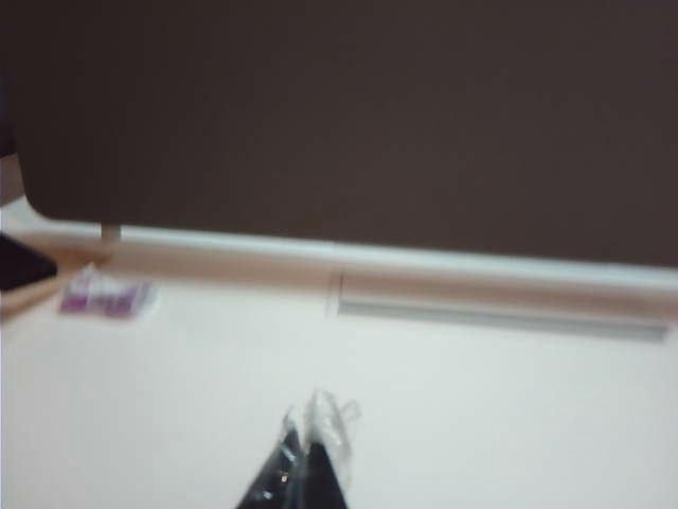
Camera-to-spot at (68, 349) range (cm)? No need to be exact. Leave out the unit. Answer: 44
How far is the spot at (627, 174) from me, looking through this camera (cm)? No need to be exact. Leave out the unit. Answer: 58
What's the distance to the spot at (415, 197) from the camera position (cm)? No need to be exact. Leave out the unit. Answer: 60
